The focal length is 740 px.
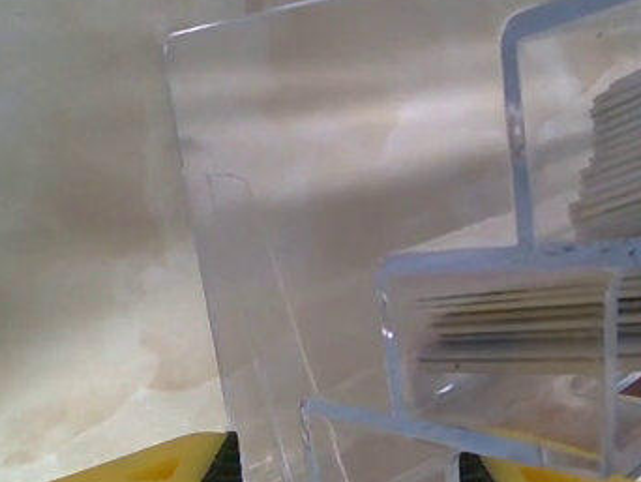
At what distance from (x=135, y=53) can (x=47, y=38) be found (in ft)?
0.044

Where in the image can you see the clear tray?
(319, 216)

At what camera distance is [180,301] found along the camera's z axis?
0.403 ft

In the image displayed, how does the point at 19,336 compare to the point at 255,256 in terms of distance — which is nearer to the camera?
the point at 19,336

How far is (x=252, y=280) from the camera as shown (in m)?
0.131

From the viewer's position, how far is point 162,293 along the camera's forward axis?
0.121 meters

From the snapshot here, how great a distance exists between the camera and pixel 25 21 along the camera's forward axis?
0.339 ft

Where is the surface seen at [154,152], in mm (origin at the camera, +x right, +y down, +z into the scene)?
(-26, -14, 117)

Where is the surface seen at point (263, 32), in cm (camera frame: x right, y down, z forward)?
(-1.0, -3.6, 12.6)

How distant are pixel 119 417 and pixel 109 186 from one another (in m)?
0.036

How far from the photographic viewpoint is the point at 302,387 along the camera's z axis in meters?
0.140

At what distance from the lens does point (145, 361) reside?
12.0 centimetres

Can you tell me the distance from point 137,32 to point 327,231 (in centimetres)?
5.0

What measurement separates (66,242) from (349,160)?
0.055 metres

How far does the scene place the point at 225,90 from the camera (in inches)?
4.85

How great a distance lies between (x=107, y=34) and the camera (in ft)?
0.361

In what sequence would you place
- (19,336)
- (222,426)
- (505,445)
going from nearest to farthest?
(505,445) < (19,336) < (222,426)

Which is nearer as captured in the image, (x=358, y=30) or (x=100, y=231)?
(x=100, y=231)
